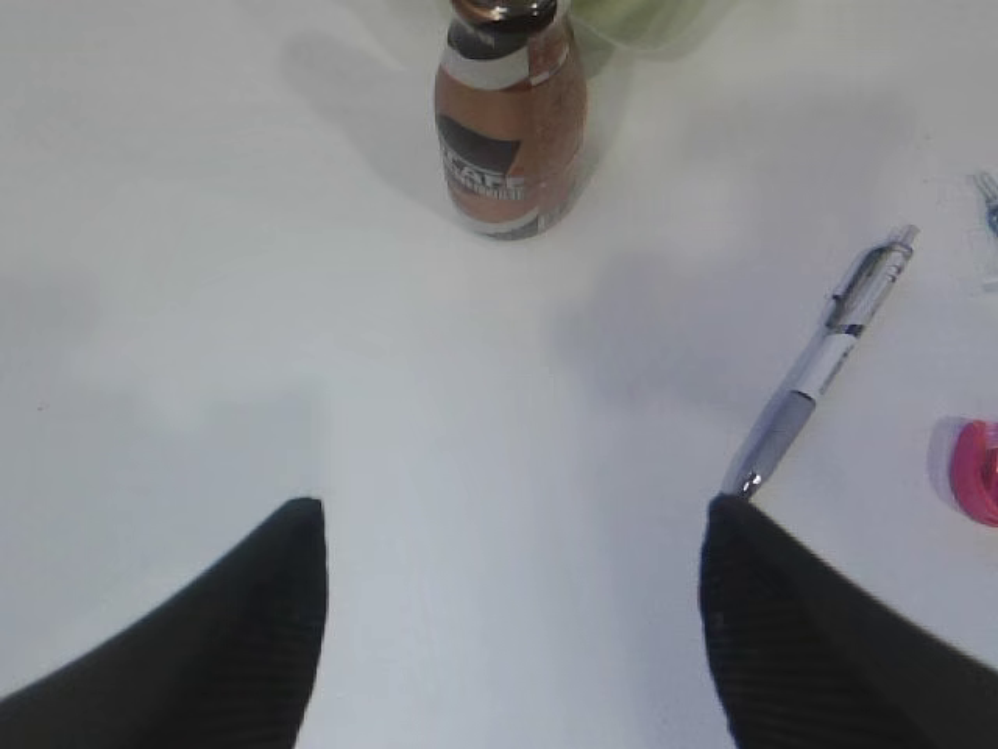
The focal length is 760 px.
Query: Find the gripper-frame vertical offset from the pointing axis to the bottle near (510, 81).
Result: Up: 0.064 m.
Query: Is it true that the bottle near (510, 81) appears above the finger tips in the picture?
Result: Yes.
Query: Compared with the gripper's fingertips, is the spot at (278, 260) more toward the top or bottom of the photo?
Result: Top.
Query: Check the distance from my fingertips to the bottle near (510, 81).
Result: 0.171 m.
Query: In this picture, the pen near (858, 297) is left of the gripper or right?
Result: Right.
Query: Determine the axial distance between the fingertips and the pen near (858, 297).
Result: 0.218 m.
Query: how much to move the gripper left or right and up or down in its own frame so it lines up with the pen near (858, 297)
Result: Right: 0.151 m and down: 0.026 m.
